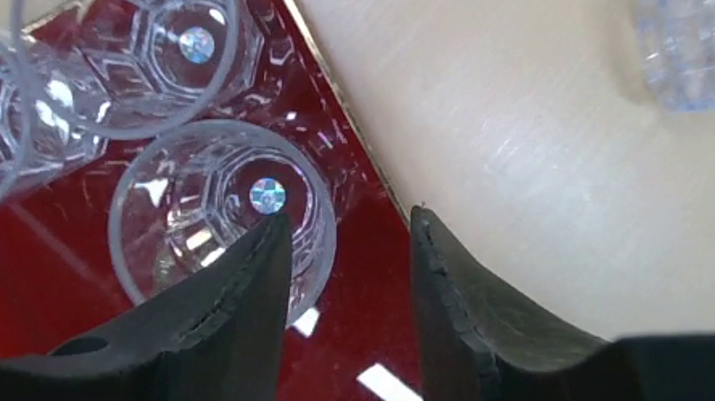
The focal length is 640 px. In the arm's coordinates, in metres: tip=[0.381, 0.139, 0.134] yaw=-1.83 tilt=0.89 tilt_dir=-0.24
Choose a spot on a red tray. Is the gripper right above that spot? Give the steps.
Red tray: pixel (26, 274)
Where the gripper would land: (365, 198)
Gap right in the picture ≈ -0.136 m
Gap up in the picture ≈ -0.031 m
Picture right, in the arm's axes = (cos(yaw), sin(yaw)) = (cos(-1.83), sin(-1.83)) = (-0.256, -0.967)
Picture up, in the arm's axes = (-sin(yaw), cos(yaw)) = (0.967, -0.256)
Move = gap right · picture right + gap up · picture up = -0.136 · (-0.256, -0.967) + (-0.031) · (0.967, -0.256) = (0.005, 0.139) m
New position = tip + move = (0.381, 0.139) + (0.005, 0.139) = (0.386, 0.278) m
Distance to move = √(0.005² + 0.139²) = 0.139 m
Lined up (within 0.02 m)? 0.139 ≥ 0.02, so no
